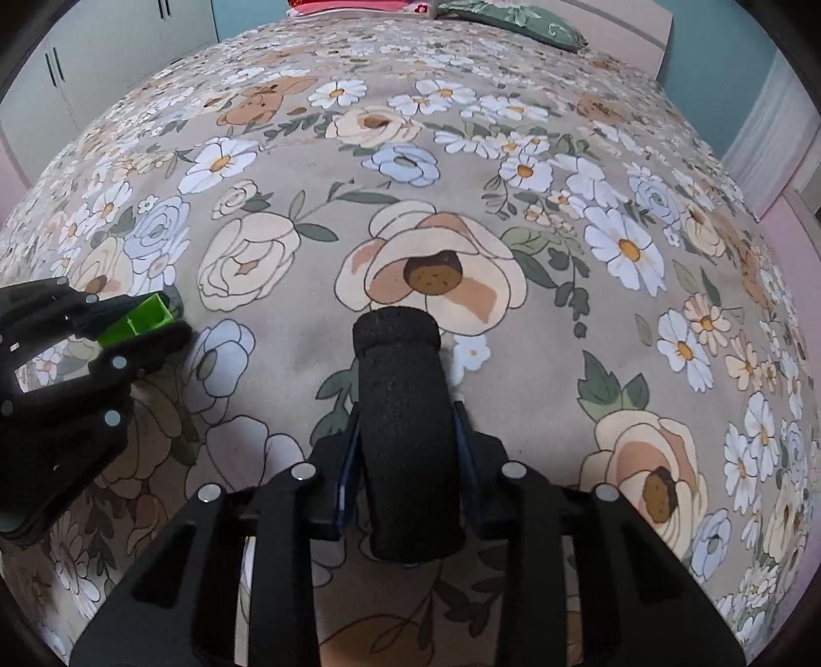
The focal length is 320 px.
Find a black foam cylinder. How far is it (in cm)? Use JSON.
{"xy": [406, 415], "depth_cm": 9.3}
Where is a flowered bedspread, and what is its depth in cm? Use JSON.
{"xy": [309, 174], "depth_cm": 18.3}
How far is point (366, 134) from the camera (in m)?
0.21
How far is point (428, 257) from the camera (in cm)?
15.3
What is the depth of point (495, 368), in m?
0.13
